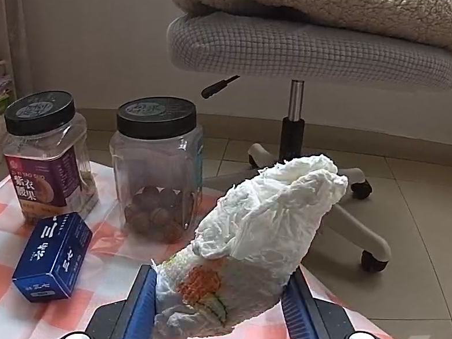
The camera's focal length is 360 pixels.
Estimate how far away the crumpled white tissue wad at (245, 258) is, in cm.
11.2
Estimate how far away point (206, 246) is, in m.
0.11
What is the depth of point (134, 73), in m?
1.25
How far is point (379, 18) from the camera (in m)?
0.42
